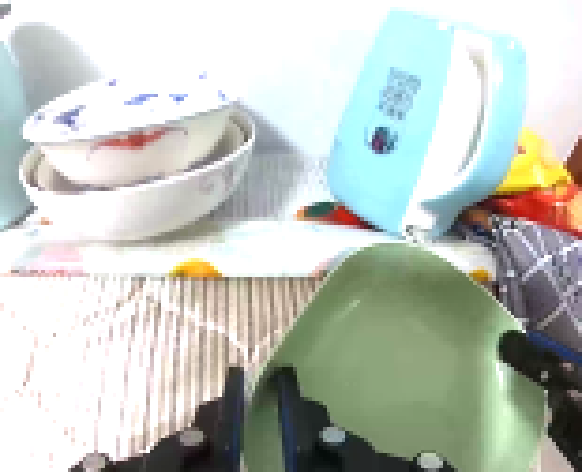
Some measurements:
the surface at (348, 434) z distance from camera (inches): 3
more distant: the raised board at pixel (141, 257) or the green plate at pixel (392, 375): raised board
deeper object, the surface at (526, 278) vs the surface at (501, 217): surface at (501, 217)
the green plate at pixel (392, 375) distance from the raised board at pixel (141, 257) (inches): 7
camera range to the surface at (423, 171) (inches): 9
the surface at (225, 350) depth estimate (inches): 7
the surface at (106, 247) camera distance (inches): 8
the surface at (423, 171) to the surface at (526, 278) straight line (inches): 5
